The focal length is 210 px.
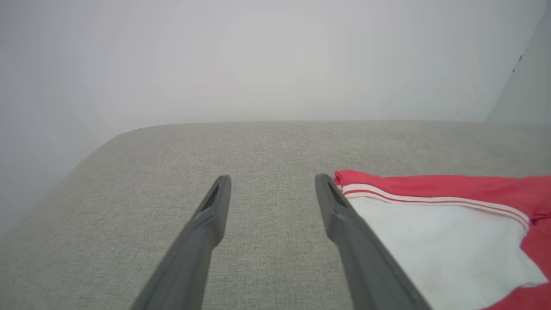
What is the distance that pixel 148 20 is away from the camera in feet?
1.56

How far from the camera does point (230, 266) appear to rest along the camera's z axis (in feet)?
0.62

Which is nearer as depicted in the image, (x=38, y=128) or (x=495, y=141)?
(x=495, y=141)

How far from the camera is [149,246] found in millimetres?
209

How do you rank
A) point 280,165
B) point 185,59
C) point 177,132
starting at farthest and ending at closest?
1. point 185,59
2. point 177,132
3. point 280,165

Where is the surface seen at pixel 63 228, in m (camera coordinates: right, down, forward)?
(-0.245, 0.096, 0.237)

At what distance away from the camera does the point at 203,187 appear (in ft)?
0.90

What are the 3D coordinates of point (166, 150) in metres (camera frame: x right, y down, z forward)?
(-0.185, 0.005, 0.366)

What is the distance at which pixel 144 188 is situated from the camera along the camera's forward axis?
283 mm

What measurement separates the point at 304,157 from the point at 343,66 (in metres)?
0.35

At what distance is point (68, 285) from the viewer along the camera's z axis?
181mm

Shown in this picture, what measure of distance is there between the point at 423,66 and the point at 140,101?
2.565ft

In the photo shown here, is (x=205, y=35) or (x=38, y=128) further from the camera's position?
(x=38, y=128)

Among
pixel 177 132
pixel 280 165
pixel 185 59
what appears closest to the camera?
pixel 280 165

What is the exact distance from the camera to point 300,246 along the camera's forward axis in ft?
0.66

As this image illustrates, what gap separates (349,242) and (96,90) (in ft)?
2.41

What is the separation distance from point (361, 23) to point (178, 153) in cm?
49.7

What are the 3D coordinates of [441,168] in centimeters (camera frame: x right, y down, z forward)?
(23.1, 3.0, 28.4)

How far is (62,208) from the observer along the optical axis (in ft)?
0.88

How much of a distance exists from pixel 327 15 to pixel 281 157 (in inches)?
14.74

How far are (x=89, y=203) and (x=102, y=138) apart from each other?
0.49m

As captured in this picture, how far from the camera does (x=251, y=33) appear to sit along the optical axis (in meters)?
0.50

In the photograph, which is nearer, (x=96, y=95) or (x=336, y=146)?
(x=336, y=146)
